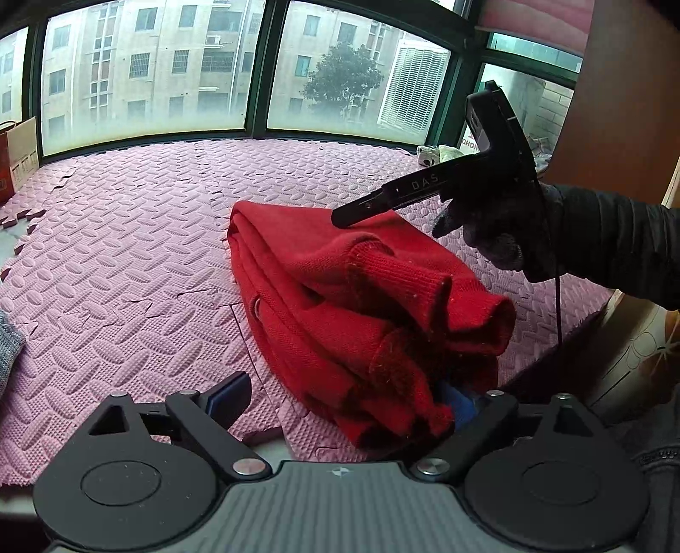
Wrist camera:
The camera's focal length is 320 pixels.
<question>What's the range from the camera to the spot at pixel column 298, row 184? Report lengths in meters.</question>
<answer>Relative to the camera, the spot at pixel column 298, row 184 sits at a depth of 0.476 meters.</answer>
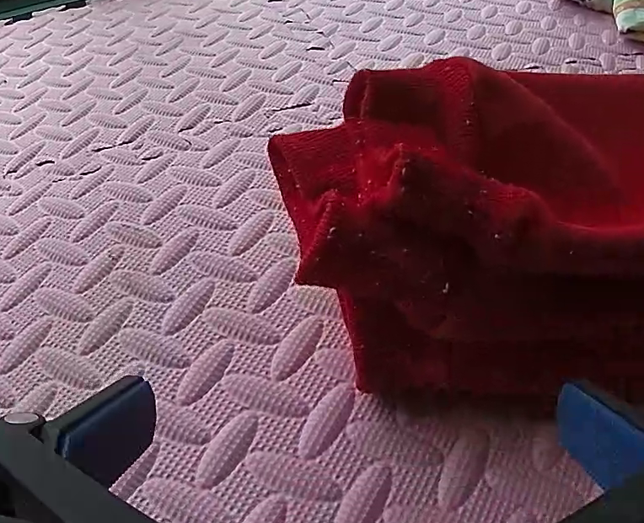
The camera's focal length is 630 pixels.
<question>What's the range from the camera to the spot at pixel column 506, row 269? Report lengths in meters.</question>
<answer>Relative to the camera, the spot at pixel column 506, row 269 sits at a depth of 0.192 meters.</answer>
